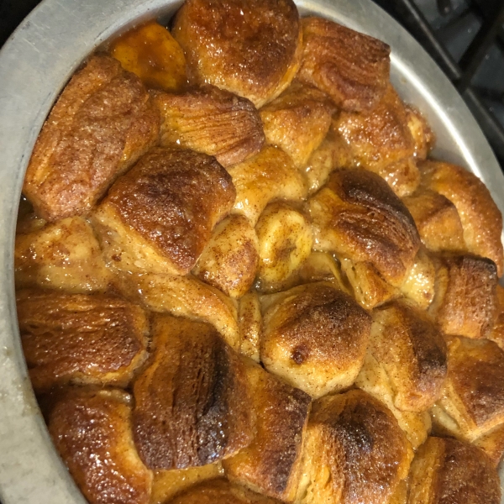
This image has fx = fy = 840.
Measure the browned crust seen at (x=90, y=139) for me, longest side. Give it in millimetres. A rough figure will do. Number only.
55
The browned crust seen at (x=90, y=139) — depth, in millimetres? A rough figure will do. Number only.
272
